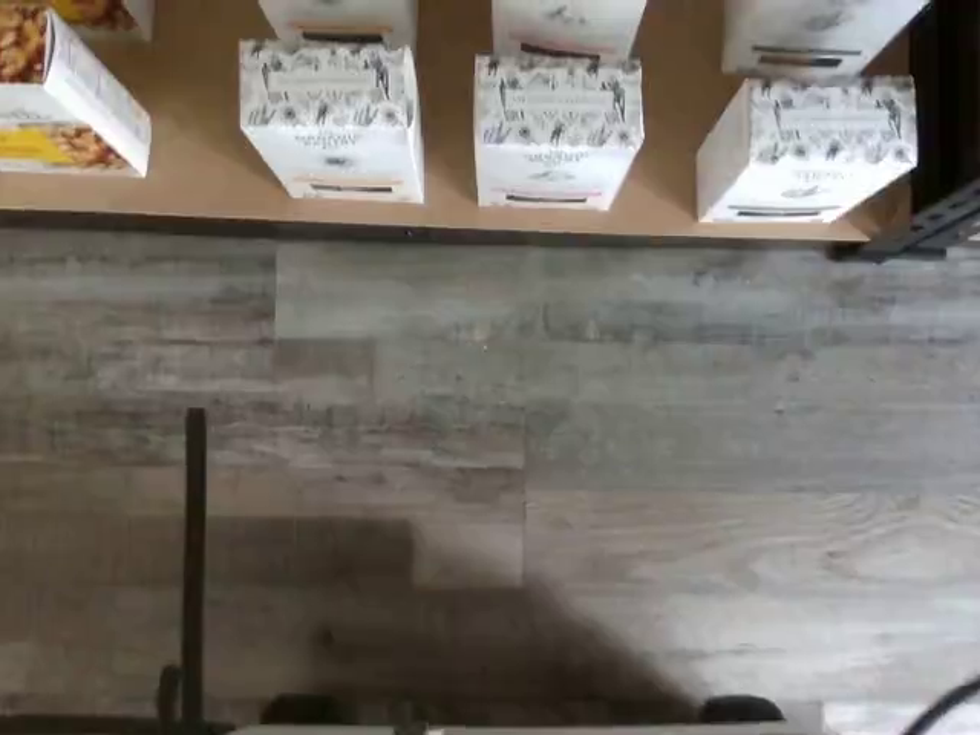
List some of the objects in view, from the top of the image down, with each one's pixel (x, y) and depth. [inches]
white patterned box: [789, 39]; 30.5 in
white yellow food box: [62, 111]; 27.3 in
white patterned box: [331, 121]; 26.0 in
white patterned box: [564, 133]; 26.2 in
white patterned box: [783, 150]; 26.1 in

